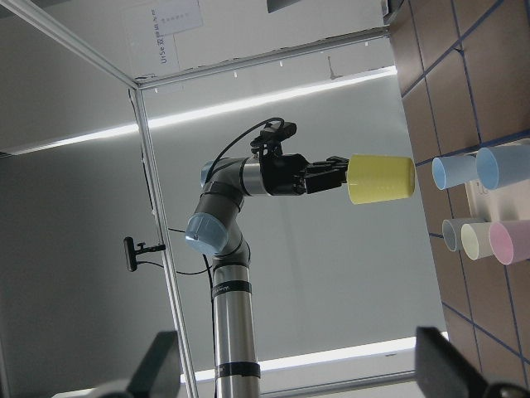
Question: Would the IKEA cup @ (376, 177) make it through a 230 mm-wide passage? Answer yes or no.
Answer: yes

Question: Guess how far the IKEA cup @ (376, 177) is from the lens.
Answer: The estimated depth of the IKEA cup @ (376, 177) from the camera is 615 mm.

